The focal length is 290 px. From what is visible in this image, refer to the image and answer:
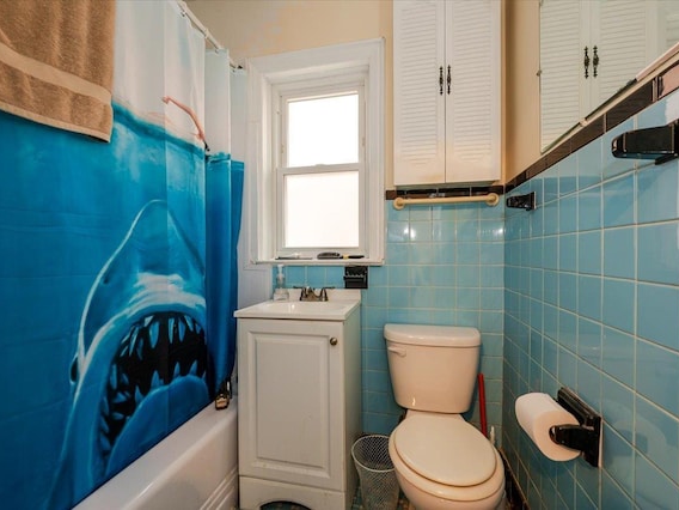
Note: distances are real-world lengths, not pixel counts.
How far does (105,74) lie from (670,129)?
4.57 ft

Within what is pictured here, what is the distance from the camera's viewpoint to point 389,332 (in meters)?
1.41

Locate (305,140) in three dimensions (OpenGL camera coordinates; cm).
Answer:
(-22, 73, -187)

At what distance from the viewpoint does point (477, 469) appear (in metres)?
0.92

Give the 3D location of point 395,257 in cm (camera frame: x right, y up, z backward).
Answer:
(30, -2, -158)

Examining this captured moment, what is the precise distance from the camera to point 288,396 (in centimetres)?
124

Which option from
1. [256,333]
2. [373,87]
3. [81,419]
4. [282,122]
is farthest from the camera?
[282,122]

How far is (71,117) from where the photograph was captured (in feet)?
2.76

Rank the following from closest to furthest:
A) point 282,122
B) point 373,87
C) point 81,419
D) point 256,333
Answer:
1. point 81,419
2. point 256,333
3. point 373,87
4. point 282,122

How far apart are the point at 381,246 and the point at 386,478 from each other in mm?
1046

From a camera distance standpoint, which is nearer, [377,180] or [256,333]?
[256,333]

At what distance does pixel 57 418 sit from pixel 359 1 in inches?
85.6

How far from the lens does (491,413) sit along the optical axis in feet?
4.93

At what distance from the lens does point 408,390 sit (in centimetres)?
136

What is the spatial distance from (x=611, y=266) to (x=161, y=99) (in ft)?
5.02

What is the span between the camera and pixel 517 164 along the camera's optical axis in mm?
1313

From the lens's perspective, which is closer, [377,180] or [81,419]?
[81,419]

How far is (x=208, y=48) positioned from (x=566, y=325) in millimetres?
2240

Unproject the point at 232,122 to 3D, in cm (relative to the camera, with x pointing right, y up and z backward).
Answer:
(-61, 75, -167)

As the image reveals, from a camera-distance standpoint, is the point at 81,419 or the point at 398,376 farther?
the point at 398,376

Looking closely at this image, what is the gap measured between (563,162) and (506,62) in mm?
897

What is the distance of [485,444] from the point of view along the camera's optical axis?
105 cm

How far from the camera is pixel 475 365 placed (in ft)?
4.38
